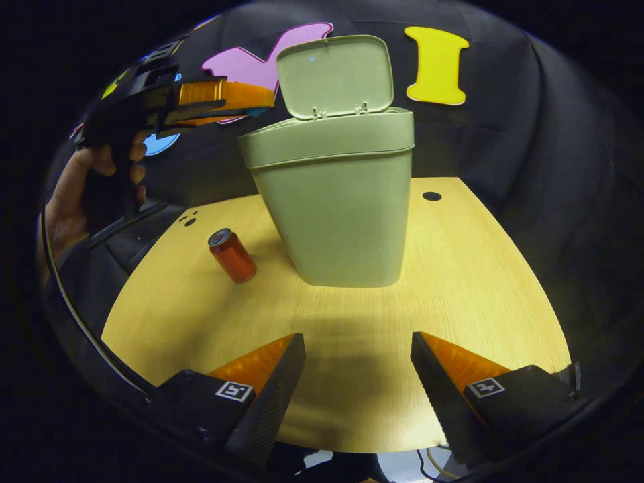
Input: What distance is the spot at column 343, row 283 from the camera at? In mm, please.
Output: 346 millimeters
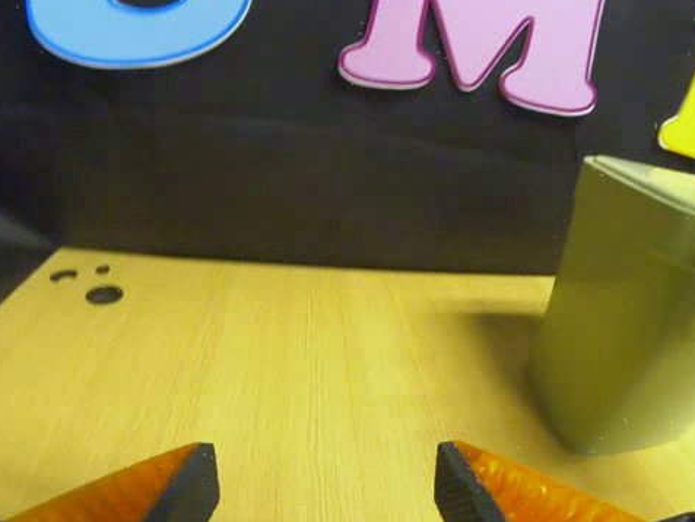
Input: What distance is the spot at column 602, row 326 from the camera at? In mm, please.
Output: 382 millimeters
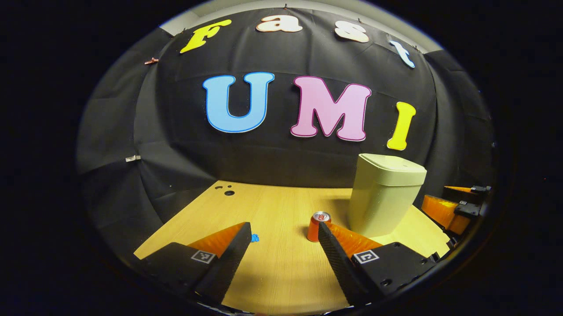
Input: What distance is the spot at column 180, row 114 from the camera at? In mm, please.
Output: 565 millimeters
